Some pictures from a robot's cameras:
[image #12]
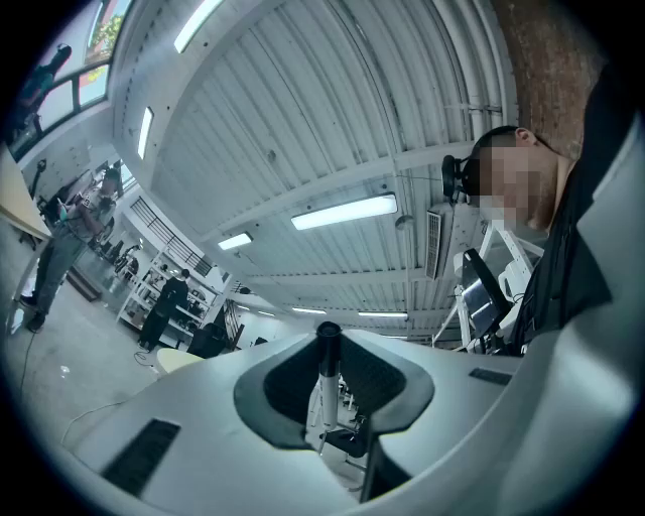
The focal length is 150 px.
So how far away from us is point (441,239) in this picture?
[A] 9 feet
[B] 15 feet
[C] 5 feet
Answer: [C] 5 feet
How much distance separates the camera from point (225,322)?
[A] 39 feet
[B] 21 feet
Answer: [B] 21 feet
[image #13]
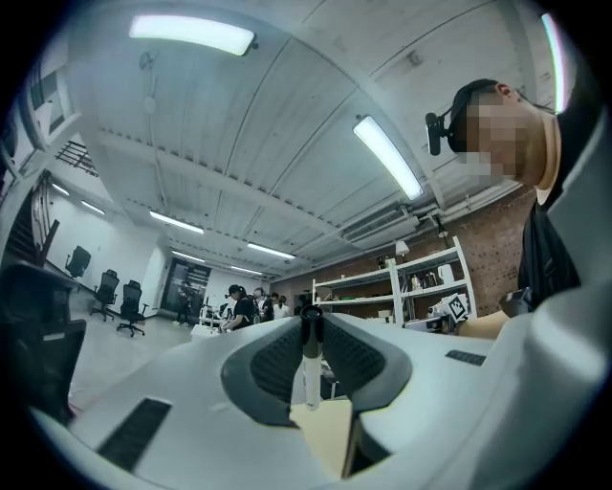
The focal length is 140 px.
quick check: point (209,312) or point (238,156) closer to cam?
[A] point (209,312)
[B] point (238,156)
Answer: [B] point (238,156)
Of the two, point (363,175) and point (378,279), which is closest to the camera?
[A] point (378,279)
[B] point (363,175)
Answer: [B] point (363,175)
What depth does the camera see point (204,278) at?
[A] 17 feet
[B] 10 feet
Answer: [A] 17 feet
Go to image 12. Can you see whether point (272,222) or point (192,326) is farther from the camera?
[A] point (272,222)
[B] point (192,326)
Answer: [B] point (192,326)
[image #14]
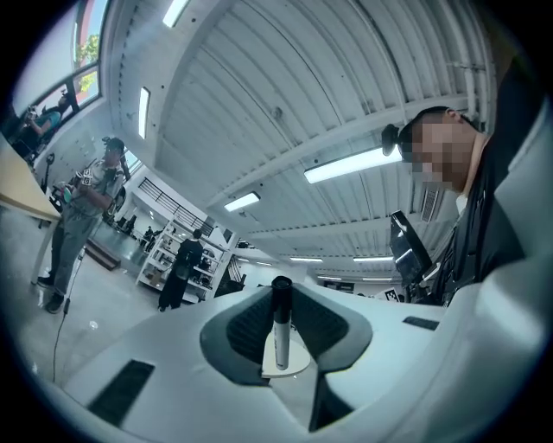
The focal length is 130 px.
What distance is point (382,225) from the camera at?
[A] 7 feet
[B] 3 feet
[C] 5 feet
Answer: [A] 7 feet
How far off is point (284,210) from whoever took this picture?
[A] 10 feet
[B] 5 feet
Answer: [A] 10 feet
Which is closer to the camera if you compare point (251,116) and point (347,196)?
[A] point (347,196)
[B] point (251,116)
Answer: [B] point (251,116)
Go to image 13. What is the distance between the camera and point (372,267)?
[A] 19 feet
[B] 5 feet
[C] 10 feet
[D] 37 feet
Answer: [C] 10 feet
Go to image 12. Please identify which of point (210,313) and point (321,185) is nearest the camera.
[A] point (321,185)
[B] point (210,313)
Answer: [A] point (321,185)
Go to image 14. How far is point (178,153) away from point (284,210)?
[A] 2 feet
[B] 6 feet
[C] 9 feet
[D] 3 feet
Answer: [C] 9 feet
